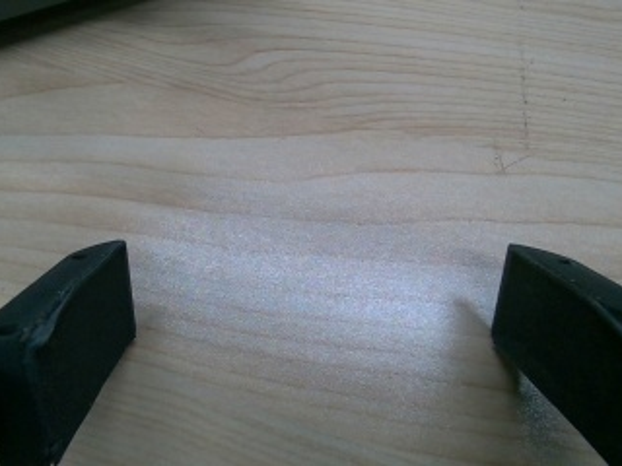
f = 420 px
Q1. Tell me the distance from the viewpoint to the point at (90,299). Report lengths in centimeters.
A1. Roughly 6.9 cm.

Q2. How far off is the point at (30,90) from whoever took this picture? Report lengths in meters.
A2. The depth is 0.135 m.

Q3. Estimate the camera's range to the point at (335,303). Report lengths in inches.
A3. Roughly 4.3 in from the viewpoint.

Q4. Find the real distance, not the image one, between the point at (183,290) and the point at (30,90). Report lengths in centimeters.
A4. roughly 9.2 cm

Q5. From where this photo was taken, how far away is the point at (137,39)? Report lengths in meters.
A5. Around 0.148 m.

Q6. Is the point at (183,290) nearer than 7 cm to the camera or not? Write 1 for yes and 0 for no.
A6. 0

